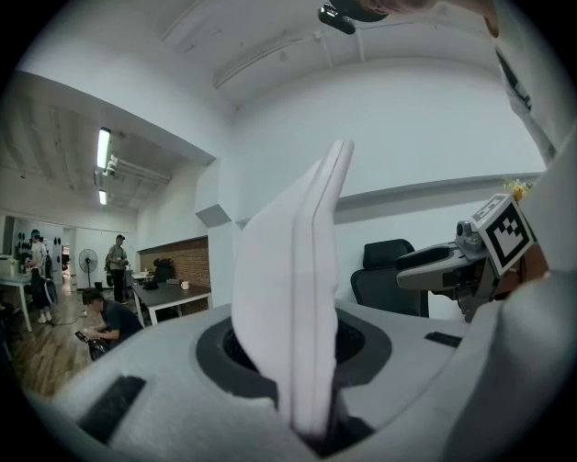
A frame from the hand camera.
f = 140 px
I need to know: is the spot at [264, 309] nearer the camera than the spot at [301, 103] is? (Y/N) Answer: Y
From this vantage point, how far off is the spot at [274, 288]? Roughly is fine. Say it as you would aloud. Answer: sixty-four millimetres
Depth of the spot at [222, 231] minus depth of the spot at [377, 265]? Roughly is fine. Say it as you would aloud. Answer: five hundred fifteen millimetres
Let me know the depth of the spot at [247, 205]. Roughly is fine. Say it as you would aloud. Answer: one thousand two hundred twelve millimetres
